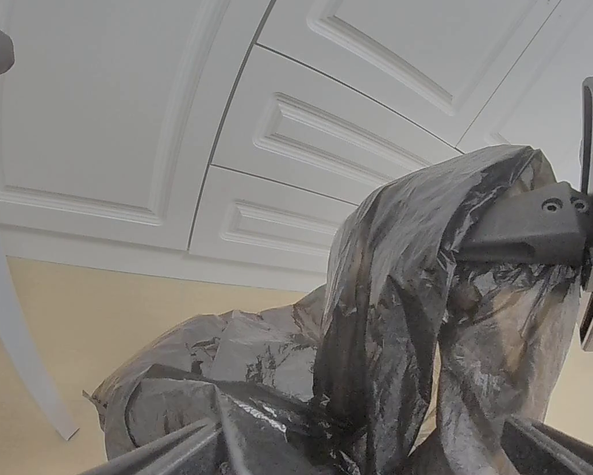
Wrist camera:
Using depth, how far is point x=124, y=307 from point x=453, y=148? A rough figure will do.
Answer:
about 68cm
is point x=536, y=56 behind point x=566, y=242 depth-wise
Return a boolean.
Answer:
true
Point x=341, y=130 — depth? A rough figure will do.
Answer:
about 47cm
